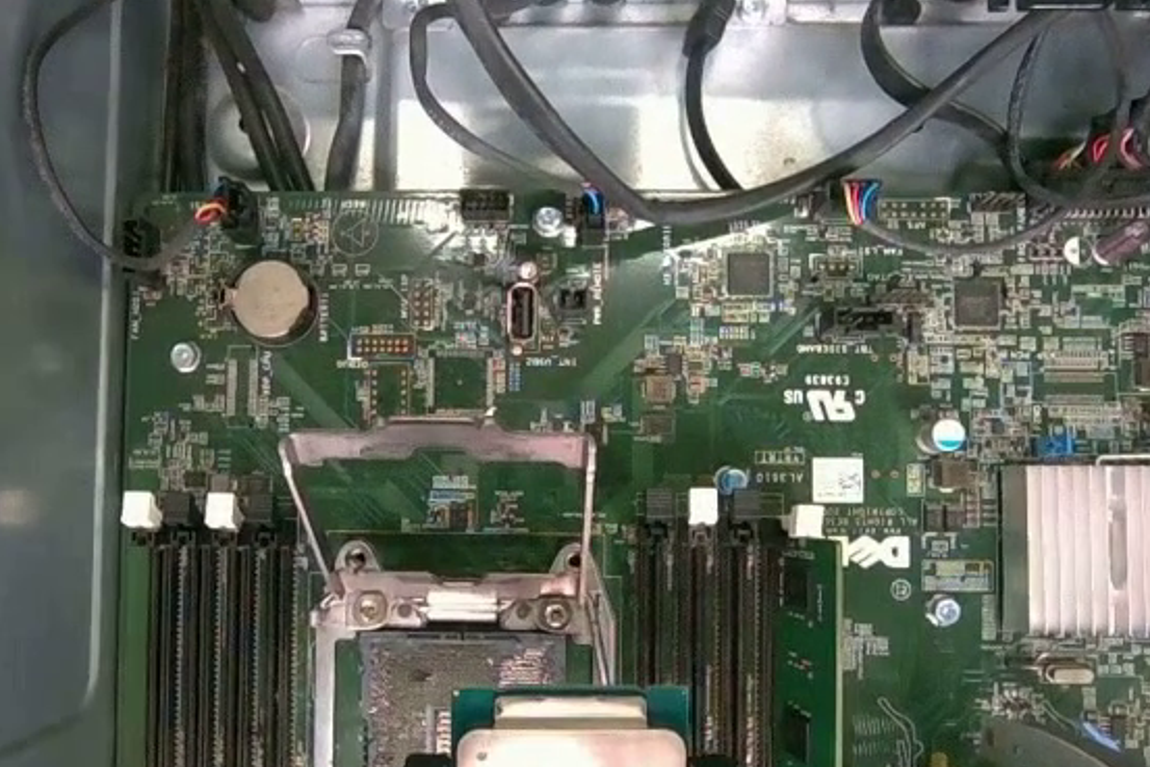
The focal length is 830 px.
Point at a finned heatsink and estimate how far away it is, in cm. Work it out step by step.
Location: (1092, 547)
Endpoints: (1095, 464), (1095, 637)
Span in the image = 637 - 464 = 173 px
Actual span: about 4.1 cm
Distance from the camera = focal length * actual span / span in the image = 830 * 4.1 / 173 = 19.7 cm
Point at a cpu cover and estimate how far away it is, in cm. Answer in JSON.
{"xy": [439, 447], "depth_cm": 21.1}
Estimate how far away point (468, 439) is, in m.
0.21
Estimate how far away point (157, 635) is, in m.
0.21
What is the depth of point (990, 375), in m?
0.21
